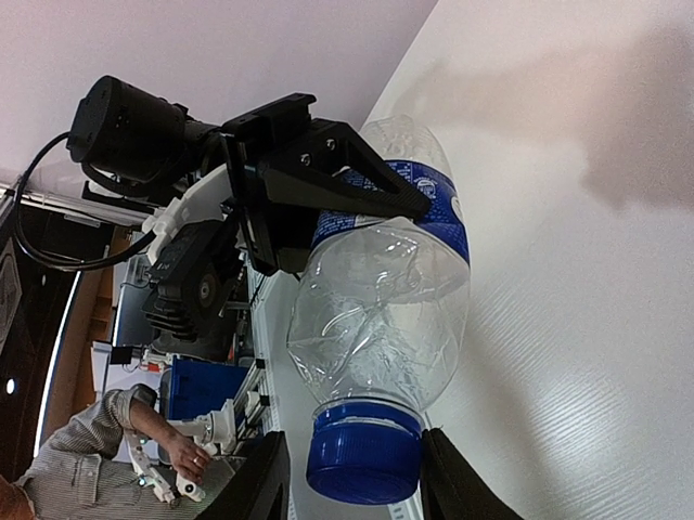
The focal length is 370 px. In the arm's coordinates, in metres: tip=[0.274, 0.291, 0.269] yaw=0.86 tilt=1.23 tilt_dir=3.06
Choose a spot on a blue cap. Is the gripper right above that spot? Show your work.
Blue cap: pixel (364, 455)
Where the gripper would land: (353, 449)
Offset right in the image ≈ 0.013 m
Offset up in the image ≈ -0.001 m
Image right, in the arm's axes = (cos(yaw), sin(yaw)) = (cos(0.86), sin(0.86)) = (0.652, 0.758)
Image up, in the arm's axes = (-sin(yaw), cos(yaw)) = (-0.758, 0.652)
Move = offset right × image right + offset up × image up = 0.013 × (0.652, 0.758) + (-0.001) × (-0.758, 0.652) = (0.009, 0.009) m
Goal = tip + move = (0.274, 0.291) + (0.009, 0.009) = (0.283, 0.300) m
Length of the move = √(0.009² + 0.009²) = 0.013 m
Lined up (within 0.02 m)? 0.013 < 0.02, so yes
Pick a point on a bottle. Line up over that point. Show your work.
Bottle: pixel (374, 340)
Where the gripper would land: (353, 449)
Offset right in the image ≈ -0.007 m (measured parallel to the ground, though from here the point appears right of the landing spot)
Offset up in the image ≈ 0.034 m
Image right, in the arm's axes = (cos(yaw), sin(yaw)) = (cos(0.86), sin(0.86)) = (0.652, 0.758)
Image up, in the arm's axes = (-sin(yaw), cos(yaw)) = (-0.758, 0.652)
Move = offset right × image right + offset up × image up = -0.007 × (0.652, 0.758) + 0.034 × (-0.758, 0.652) = (-0.030, 0.017) m
Goal = tip + move = (0.274, 0.291) + (-0.030, 0.017) = (0.244, 0.308) m
Length of the move = √((-0.030)² + 0.017²) = 0.034 m
Lined up already (within 0.02 m)? 0.034 ≥ 0.02, so no
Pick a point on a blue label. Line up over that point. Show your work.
Blue label: pixel (441, 221)
Where the gripper would land: (353, 449)
Offset right in the image ≈ -0.012 m (measured parallel to the ground, though from here the point appears right of the landing spot)
Offset up in the image ≈ 0.095 m
Image right, in the arm's axes = (cos(yaw), sin(yaw)) = (cos(0.86), sin(0.86)) = (0.652, 0.758)
Image up, in the arm's axes = (-sin(yaw), cos(yaw)) = (-0.758, 0.652)
Move = offset right × image right + offset up × image up = -0.012 × (0.652, 0.758) + 0.095 × (-0.758, 0.652) = (-0.080, 0.053) m
Goal = tip + move = (0.274, 0.291) + (-0.080, 0.053) = (0.194, 0.344) m
Length of the move = √((-0.080)² + 0.053²) = 0.096 m
Lined up already (within 0.02 m)? 0.096 ≥ 0.02, so no
